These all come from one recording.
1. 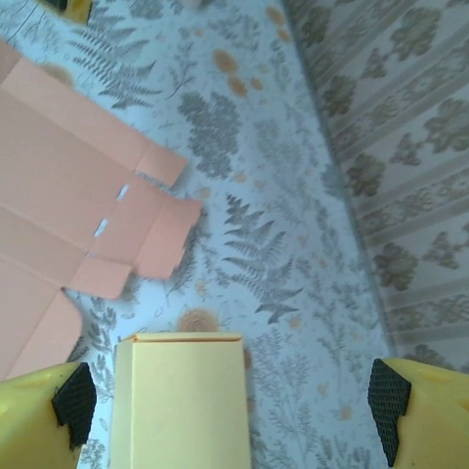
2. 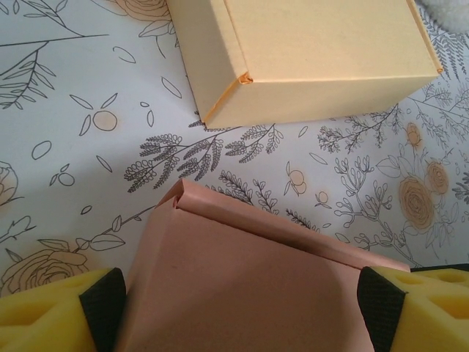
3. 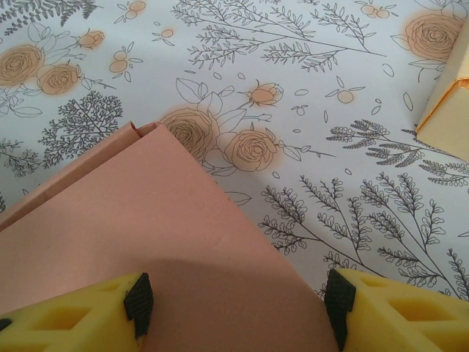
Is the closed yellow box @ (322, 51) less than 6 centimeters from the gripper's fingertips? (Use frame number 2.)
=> No.
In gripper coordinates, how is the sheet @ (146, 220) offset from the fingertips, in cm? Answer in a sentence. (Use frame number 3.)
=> Go 3.4 centimeters left, 1.3 centimeters up and 1.9 centimeters forward.
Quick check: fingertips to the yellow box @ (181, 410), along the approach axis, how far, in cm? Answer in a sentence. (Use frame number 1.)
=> The yellow box @ (181, 410) is 14.4 centimeters ahead.
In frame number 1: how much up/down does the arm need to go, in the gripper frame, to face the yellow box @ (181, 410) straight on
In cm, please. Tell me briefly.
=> 18.2 centimeters down in the tool frame.
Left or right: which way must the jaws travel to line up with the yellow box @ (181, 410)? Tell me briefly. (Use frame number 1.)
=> Confirmed: left.
